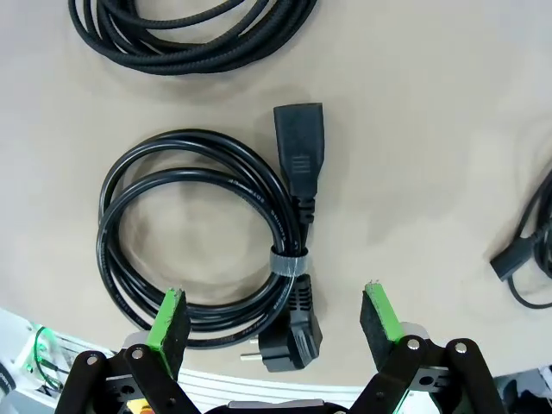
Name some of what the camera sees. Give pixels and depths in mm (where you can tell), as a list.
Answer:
- coiled black power cable (290, 258)
- banded cable (259, 185)
- counter (414, 130): 153 mm

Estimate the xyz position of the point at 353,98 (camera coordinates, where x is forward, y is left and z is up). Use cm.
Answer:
(14.8, -3.9, 5.8)

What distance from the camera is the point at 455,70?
0.138 metres

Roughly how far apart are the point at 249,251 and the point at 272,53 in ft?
0.366

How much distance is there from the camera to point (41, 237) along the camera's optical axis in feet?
0.614

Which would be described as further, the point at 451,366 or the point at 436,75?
the point at 436,75

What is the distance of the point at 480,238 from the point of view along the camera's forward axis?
0.179 metres

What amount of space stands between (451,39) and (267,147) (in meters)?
0.118

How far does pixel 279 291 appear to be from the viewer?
0.168 meters

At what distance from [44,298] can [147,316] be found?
0.106 metres

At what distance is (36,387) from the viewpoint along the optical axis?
423 millimetres

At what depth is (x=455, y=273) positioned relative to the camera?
19.1 cm

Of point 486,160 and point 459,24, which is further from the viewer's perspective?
point 486,160

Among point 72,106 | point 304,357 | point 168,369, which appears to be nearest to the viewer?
point 168,369

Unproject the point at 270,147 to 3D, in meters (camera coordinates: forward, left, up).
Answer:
(0.159, 0.003, 0.034)

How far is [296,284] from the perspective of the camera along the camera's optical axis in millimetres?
176

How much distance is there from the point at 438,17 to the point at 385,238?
132mm

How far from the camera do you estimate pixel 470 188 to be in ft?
0.542
